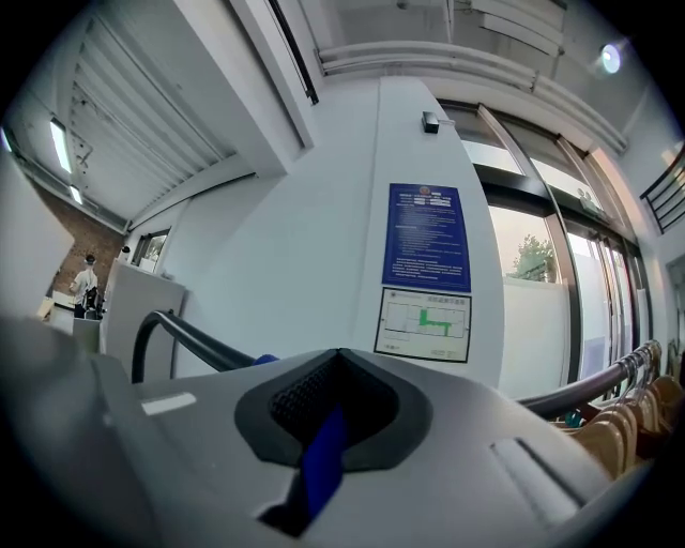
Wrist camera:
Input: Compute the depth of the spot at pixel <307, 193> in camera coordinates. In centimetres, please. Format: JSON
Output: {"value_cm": 76.7}
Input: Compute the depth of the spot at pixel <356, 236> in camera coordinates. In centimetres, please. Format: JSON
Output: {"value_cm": 61.7}
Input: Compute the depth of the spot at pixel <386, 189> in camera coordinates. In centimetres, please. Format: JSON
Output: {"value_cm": 64.1}
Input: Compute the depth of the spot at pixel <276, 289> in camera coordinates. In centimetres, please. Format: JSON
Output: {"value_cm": 63.2}
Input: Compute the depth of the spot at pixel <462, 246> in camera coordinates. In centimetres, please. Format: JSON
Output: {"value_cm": 49.3}
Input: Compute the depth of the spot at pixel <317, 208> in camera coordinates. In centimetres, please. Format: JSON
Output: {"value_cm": 71.6}
